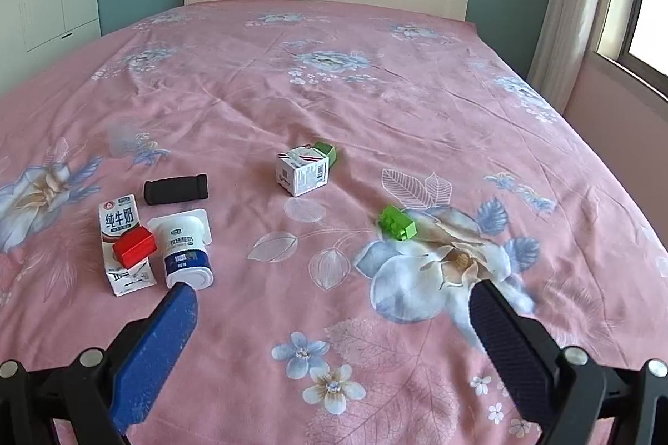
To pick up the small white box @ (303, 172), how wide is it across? 7.5 cm
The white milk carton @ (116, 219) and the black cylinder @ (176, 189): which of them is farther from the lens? the black cylinder
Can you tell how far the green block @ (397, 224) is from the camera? 39.7 cm
